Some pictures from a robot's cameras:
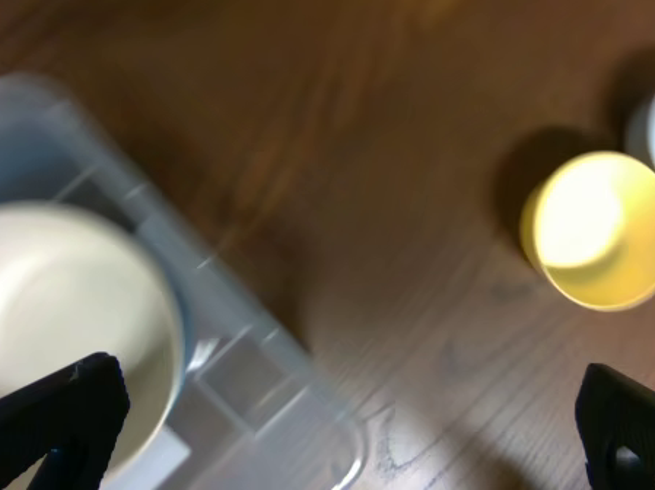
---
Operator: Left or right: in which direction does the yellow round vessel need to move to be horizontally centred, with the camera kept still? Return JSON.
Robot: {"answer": "left"}
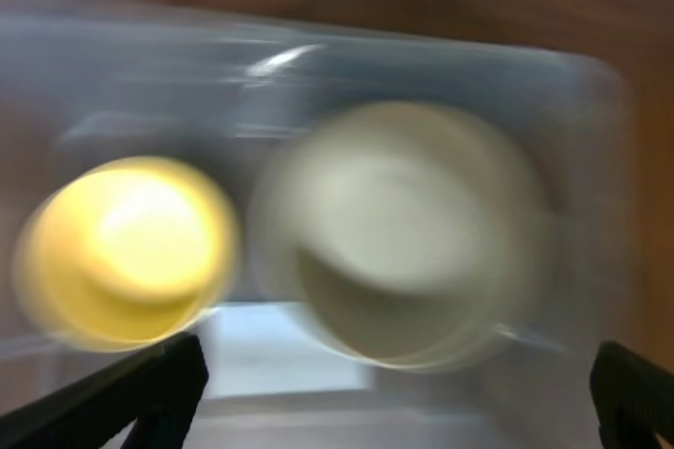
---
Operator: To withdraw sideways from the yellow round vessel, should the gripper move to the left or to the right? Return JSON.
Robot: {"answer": "right"}
